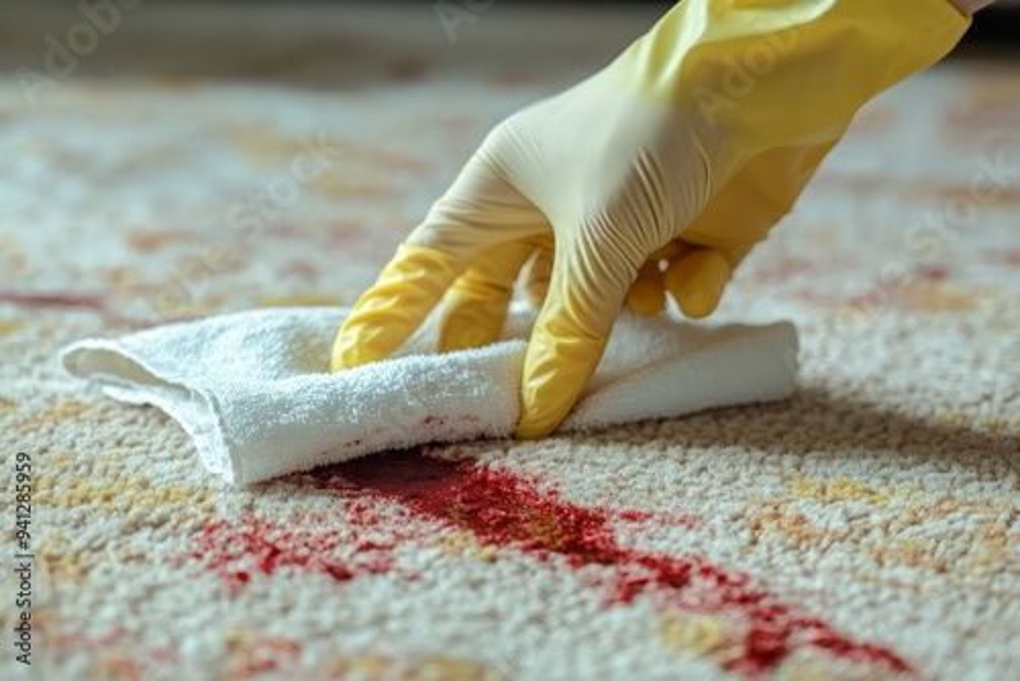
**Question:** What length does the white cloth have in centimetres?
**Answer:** 27.0

